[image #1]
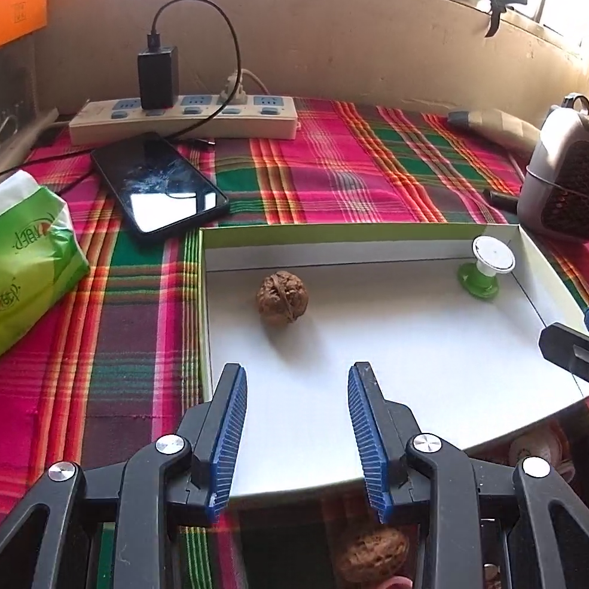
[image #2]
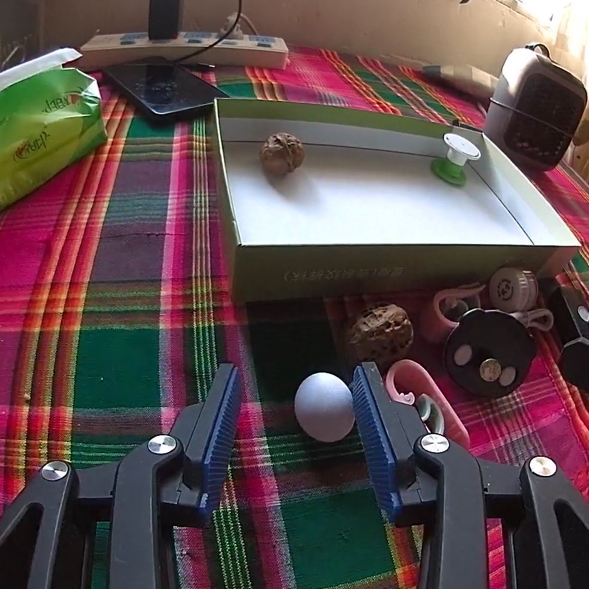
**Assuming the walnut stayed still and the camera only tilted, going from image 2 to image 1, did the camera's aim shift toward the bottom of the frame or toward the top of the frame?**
toward the top of the frame

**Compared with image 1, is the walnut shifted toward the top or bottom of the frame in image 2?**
top

